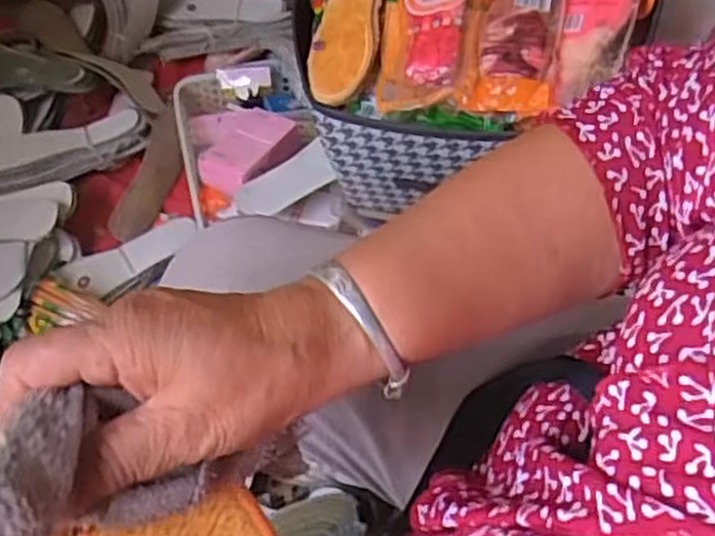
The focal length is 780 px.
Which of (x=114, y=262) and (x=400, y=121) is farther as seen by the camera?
(x=114, y=262)

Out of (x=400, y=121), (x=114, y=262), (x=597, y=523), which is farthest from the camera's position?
(x=114, y=262)

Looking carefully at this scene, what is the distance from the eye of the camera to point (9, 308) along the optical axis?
2.806 feet

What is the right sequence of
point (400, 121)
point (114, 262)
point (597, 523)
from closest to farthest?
point (597, 523)
point (400, 121)
point (114, 262)

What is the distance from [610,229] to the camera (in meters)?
0.336

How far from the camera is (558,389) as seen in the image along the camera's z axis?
0.348 m

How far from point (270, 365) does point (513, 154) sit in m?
0.144

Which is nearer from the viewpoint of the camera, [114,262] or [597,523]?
[597,523]

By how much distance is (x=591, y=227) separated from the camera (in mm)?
333

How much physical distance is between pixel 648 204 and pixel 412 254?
0.112 m

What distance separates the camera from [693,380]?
23.7 centimetres

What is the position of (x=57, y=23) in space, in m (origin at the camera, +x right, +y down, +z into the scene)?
(-0.481, -0.397, 1.206)

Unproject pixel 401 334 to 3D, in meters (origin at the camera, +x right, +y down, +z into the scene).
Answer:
(0.017, 0.024, 0.306)

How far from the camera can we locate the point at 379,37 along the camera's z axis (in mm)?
724

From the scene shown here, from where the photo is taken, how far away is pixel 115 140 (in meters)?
1.027

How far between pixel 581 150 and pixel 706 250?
0.269 feet

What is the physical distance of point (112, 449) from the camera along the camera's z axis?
0.278 m

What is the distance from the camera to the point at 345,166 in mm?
781

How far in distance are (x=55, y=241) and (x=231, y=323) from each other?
0.760m

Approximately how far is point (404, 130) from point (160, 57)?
0.600 meters

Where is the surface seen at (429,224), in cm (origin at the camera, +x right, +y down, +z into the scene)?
(3.0, -1.9, 32.2)

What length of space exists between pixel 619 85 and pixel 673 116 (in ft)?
0.113
